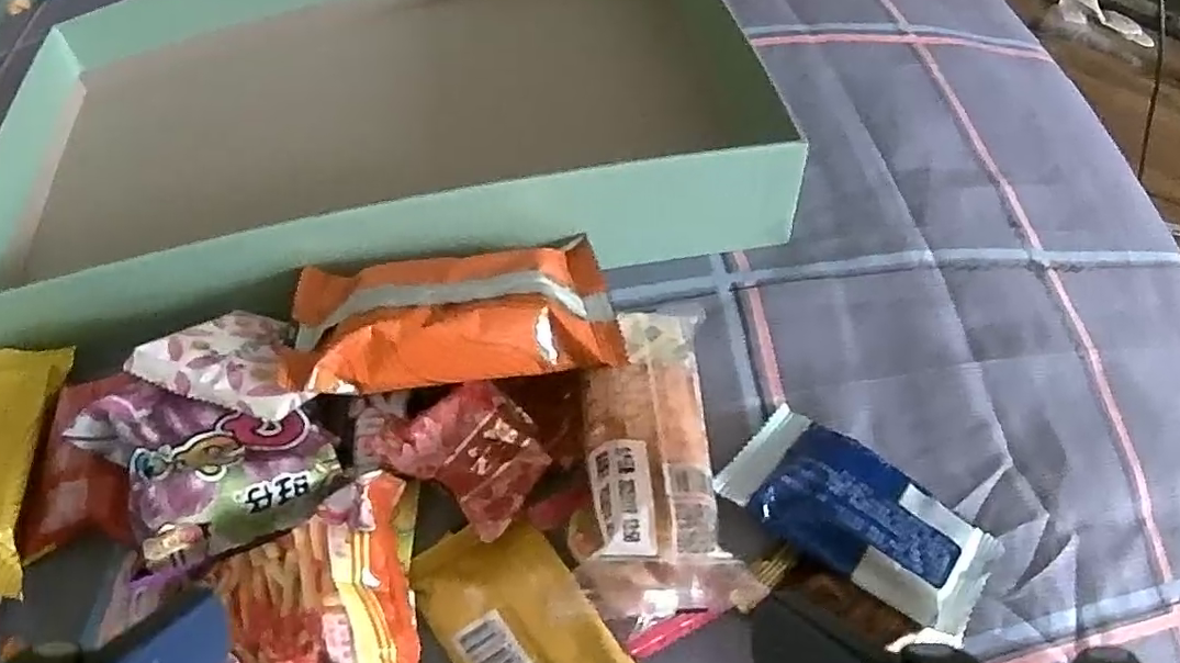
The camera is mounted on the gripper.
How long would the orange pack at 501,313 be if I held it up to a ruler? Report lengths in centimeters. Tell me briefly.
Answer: About 11.2 cm.
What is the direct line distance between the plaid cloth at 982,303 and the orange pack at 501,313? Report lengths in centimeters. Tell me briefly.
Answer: Close to 20.8 cm.
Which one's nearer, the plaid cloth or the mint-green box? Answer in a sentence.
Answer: The nearer one is the plaid cloth.
